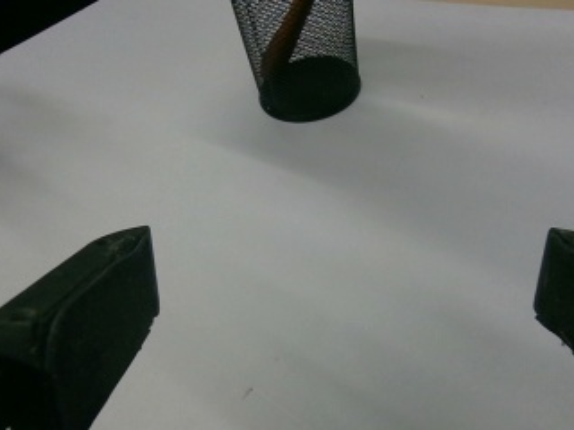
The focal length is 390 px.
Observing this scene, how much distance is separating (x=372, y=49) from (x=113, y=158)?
23.4 centimetres

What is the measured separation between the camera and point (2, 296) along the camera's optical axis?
245 mm

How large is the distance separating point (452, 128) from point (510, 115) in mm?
38

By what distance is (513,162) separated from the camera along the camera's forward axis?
8.83 inches

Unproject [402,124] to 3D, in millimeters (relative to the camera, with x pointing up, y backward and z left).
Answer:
(63, -266, -80)

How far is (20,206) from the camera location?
29.8cm

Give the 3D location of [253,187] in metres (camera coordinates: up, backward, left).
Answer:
(0.018, -0.258, 0.021)

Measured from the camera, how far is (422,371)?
0.539 ft

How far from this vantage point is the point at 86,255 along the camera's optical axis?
74 millimetres

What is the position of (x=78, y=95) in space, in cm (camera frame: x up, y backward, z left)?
(11.7, -39.3, 20.4)

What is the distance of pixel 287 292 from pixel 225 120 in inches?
6.59

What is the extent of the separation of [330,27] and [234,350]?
0.199 metres

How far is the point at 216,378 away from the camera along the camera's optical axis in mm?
183

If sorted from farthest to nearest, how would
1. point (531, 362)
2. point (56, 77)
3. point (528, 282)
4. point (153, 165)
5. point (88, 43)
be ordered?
point (88, 43), point (56, 77), point (153, 165), point (528, 282), point (531, 362)

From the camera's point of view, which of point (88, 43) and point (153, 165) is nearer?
point (153, 165)

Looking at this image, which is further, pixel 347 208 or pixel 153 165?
pixel 153 165

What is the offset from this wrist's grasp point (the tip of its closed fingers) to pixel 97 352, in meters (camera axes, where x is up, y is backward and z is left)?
(-0.017, 0.045, 0.047)

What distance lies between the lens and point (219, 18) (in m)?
0.444

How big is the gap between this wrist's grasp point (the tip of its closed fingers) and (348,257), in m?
0.100

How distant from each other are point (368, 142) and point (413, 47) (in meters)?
0.123

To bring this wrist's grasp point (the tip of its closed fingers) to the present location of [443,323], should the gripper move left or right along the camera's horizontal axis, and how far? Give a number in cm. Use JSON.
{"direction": "right", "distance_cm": 5.7}

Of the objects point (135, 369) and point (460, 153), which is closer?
point (135, 369)

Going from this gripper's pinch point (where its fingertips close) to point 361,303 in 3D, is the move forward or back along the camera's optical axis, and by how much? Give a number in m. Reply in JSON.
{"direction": "forward", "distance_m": 0.079}

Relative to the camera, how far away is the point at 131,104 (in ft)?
1.180

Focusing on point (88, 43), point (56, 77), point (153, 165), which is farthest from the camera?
point (88, 43)

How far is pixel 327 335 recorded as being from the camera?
0.603 ft

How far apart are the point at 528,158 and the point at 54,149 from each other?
1.178ft
